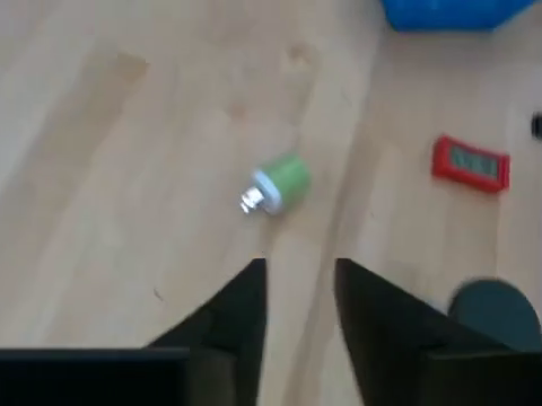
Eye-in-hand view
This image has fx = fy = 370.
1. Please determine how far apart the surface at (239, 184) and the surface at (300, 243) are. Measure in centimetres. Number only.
6.5
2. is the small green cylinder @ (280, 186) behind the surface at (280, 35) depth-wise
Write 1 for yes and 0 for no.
0
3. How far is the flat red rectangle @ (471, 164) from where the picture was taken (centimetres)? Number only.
30.9
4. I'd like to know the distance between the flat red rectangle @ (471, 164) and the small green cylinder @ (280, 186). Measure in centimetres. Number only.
17.2
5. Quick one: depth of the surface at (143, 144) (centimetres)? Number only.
28.2
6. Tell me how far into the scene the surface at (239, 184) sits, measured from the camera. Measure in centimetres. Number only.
28.4
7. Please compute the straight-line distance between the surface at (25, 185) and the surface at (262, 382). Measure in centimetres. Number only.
21.7
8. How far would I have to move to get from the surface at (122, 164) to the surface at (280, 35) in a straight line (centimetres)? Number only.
18.6
